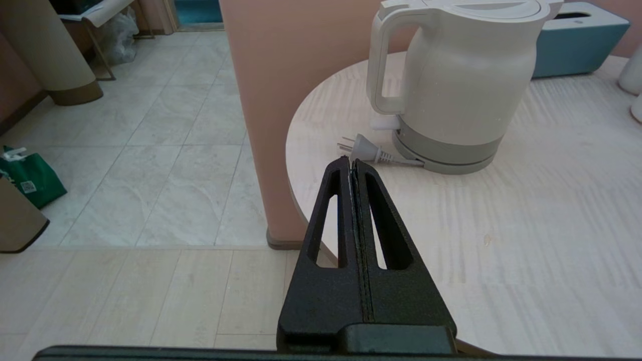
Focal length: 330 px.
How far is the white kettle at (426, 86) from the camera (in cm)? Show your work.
Actual size: about 17.4 cm
Opposite edges: (366, 86), (526, 86)
Apparent size = 526 - 366 = 160 px
Depth = focal length * actual size / apparent size = 330 * 17.4 / 160 = 35.9 cm
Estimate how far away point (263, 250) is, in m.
1.22
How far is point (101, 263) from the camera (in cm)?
119.1
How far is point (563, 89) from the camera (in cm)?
57.0
